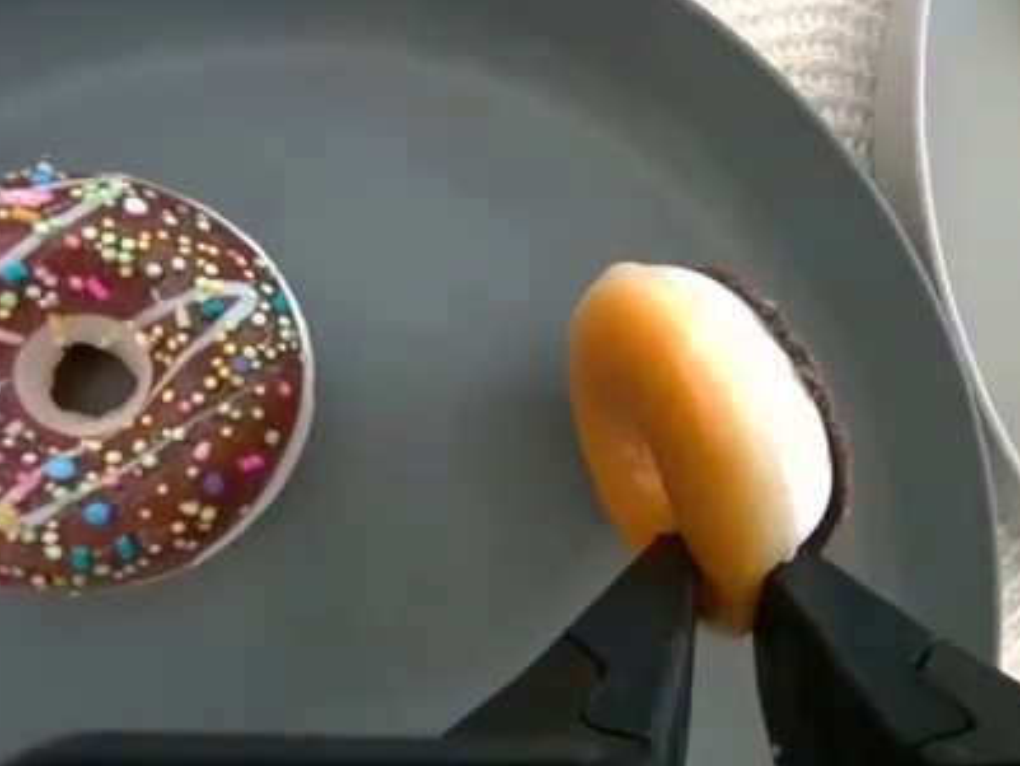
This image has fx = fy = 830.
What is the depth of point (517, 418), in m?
0.14
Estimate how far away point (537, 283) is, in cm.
14.0
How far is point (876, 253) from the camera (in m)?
0.14
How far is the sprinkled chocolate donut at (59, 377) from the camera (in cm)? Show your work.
True span ≈ 4.6 cm
Opposite edges: (1, 183), (133, 581)
Span in pixels = sqrt((133 - 1)^2 + (581 - 183)^2) = 419 px
Distance = focal length * true span / span in pixels = 830 * 4.6 / 419 = 9.1 cm
